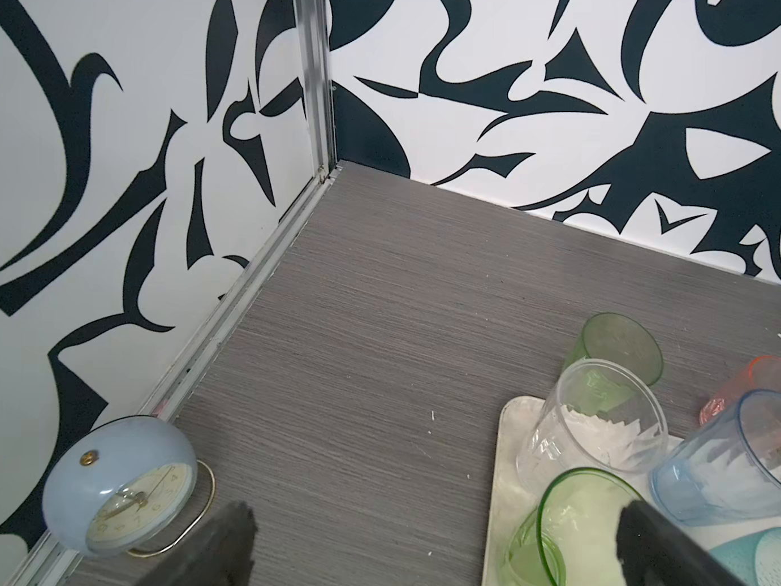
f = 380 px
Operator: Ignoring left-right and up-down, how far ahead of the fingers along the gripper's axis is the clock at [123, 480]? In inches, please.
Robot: about 4.6 inches
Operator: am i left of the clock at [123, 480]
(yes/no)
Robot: no
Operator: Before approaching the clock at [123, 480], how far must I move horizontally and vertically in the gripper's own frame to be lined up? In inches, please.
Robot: left by 8.1 inches / down by 4.8 inches
